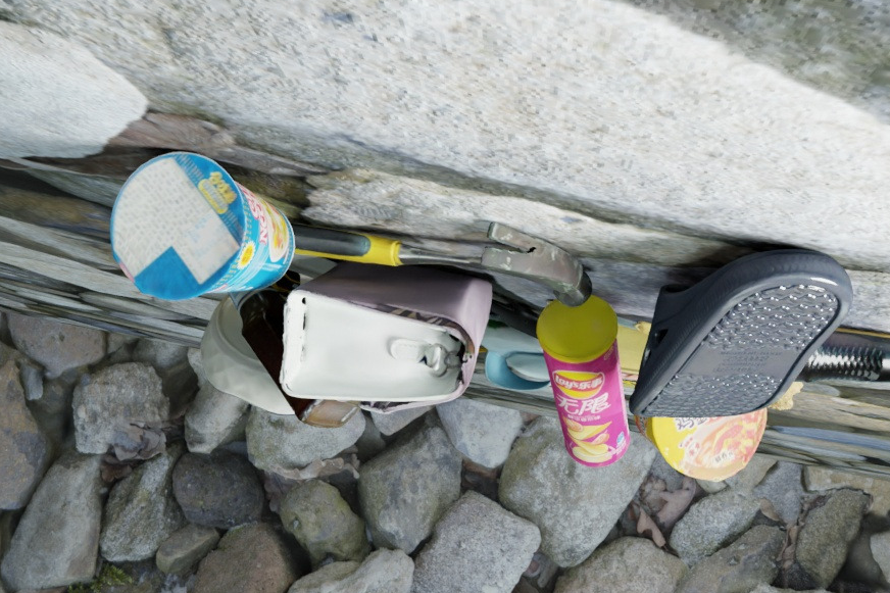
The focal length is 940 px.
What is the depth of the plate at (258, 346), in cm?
94.0
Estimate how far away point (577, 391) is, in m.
0.86
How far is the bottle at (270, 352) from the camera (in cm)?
83.4
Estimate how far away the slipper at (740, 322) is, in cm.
67.8
